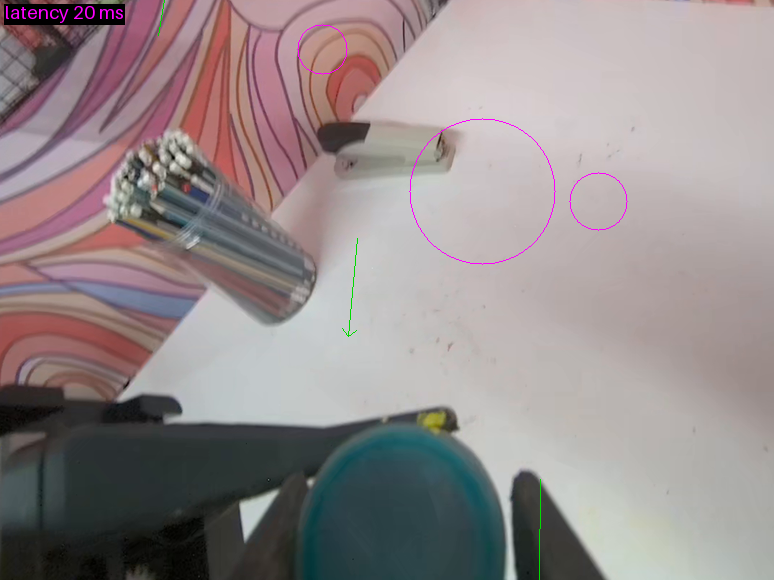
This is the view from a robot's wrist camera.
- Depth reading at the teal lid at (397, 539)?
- 7.5 centimetres
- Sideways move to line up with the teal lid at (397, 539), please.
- left 0.3 centimetres
